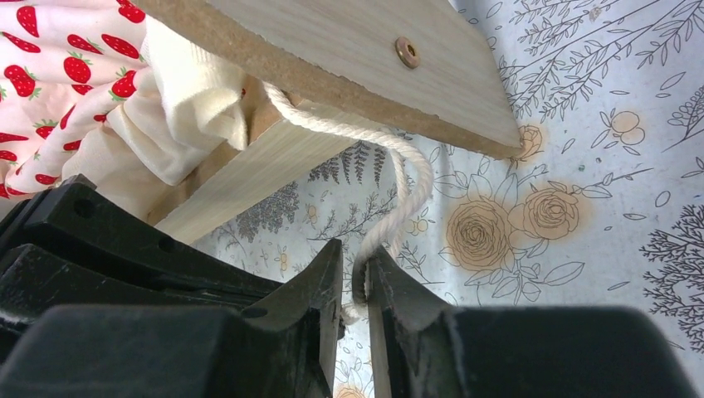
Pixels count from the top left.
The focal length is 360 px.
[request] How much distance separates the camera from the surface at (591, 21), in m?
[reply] 0.173 m
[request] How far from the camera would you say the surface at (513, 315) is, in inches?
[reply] 1.3 in
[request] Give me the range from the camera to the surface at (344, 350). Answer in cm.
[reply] 27.9 cm
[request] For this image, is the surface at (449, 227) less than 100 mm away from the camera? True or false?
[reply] False
